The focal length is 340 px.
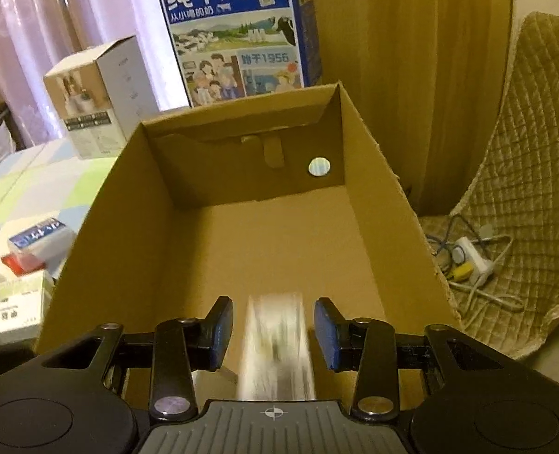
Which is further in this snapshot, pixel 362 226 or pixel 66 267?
pixel 362 226

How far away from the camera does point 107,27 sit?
1142mm

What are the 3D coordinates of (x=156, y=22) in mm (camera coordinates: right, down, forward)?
(-504, -842, 1185)

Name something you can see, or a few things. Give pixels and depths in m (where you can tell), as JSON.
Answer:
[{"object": "green-and-white box", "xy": [10, 305], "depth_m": 0.286}, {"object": "blurred white carton", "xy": [277, 347]}]

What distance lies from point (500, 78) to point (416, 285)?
73.4 cm

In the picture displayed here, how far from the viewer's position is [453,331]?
0.086 m

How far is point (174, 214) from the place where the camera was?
1.296 ft

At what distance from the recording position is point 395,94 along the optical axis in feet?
2.176

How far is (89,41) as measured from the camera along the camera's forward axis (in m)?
1.146

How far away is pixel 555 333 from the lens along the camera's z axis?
561 mm

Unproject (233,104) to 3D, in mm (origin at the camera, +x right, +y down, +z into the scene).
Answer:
(-44, -118, 318)

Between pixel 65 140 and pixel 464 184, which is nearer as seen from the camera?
pixel 65 140

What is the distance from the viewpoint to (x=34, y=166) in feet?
1.945

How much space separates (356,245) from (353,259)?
1.8 cm

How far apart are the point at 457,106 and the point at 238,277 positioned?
659 mm

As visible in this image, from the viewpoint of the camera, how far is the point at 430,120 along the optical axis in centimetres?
70.9

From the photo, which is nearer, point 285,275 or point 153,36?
point 285,275

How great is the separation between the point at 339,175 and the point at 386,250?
0.162 meters
